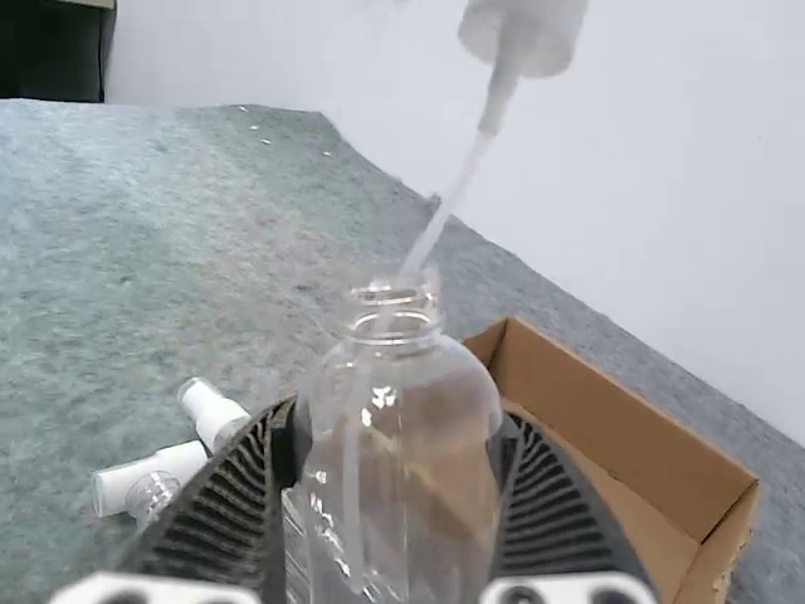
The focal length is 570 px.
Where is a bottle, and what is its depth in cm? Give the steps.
Location: (398, 418)
Edge pixels: (298, 436), (494, 436)
Size in pixels = 494 - 298 = 196 px
True size: about 4.1 cm
Depth = focal length * true size / size in pixels = 570 * 4.1 / 196 = 11.9 cm
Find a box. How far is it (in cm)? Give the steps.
Location: (683, 502)
Edge pixels: (546, 337), (731, 568)
Size in pixels = sqrt((731 - 546)^2 + (568 - 337)^2) = 296 px
True size: about 14.8 cm
Depth = focal length * true size / size in pixels = 570 * 14.8 / 296 = 28.5 cm
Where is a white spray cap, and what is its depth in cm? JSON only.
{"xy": [208, 408], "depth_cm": 27.3}
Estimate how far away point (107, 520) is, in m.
0.23
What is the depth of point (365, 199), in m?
0.58
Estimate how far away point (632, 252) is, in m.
0.49
